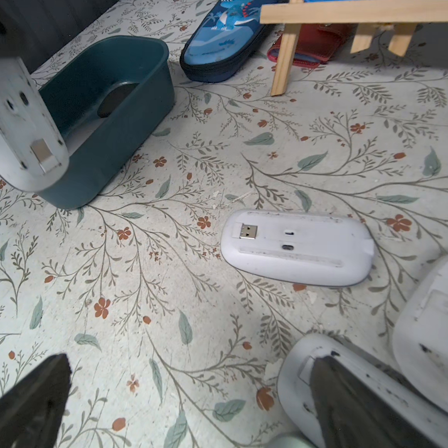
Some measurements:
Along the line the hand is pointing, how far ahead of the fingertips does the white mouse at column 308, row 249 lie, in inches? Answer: 4.0 in
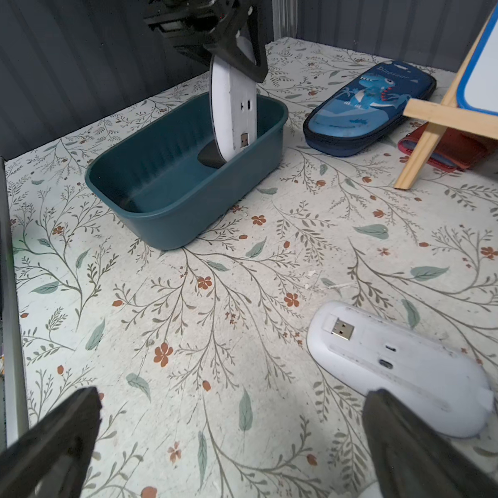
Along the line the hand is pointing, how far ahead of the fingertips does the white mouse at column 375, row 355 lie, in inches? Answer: 3.0 in
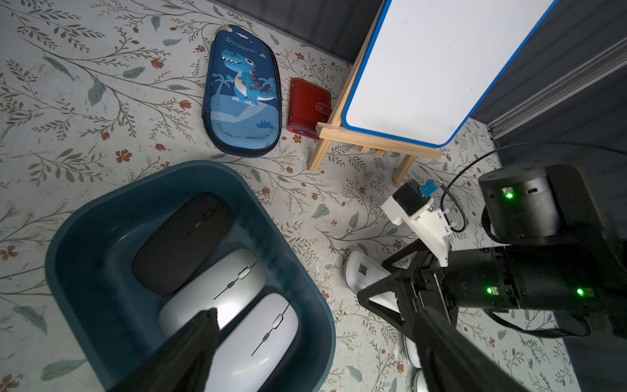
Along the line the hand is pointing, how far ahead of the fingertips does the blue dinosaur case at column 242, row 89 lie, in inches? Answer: 11.4 in
